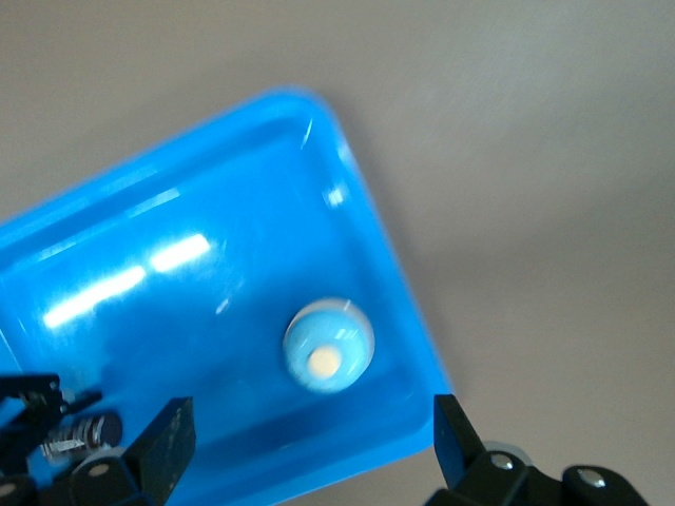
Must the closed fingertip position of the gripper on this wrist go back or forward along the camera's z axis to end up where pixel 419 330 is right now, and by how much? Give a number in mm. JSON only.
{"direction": "forward", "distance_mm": 103}

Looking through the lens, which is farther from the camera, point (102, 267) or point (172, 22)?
point (102, 267)

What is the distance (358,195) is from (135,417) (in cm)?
25.2

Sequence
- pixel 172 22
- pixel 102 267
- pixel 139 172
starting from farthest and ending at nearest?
1. pixel 102 267
2. pixel 172 22
3. pixel 139 172

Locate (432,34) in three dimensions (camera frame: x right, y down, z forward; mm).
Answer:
(64, -152, 279)

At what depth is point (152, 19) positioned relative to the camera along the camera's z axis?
0.29m

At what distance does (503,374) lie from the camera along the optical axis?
0.30 m

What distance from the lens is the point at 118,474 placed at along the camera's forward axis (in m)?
0.10

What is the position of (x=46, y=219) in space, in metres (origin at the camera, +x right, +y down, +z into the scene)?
(-0.201, -0.024, 0.277)

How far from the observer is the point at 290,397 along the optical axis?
0.32 metres

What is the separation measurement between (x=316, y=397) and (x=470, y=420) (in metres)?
0.12

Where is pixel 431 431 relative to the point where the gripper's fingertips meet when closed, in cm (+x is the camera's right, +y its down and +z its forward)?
(7.5, 6.4, 11.9)

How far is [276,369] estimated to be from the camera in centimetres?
31.3

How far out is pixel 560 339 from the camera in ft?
0.98

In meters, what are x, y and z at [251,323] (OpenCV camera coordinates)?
(-0.067, 0.052, 0.309)

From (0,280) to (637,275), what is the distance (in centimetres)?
47.8

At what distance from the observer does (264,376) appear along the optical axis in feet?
1.03

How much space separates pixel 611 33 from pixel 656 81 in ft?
0.15

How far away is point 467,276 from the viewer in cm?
29.7

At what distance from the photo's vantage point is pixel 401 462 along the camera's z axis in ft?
1.04

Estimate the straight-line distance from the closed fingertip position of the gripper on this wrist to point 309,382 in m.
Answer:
0.11

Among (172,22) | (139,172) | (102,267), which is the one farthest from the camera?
(102,267)

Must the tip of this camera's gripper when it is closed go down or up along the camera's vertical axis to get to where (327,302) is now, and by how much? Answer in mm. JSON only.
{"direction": "up", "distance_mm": 25}

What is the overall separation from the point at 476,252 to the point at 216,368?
215mm

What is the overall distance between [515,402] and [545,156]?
182 millimetres

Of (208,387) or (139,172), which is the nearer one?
(139,172)
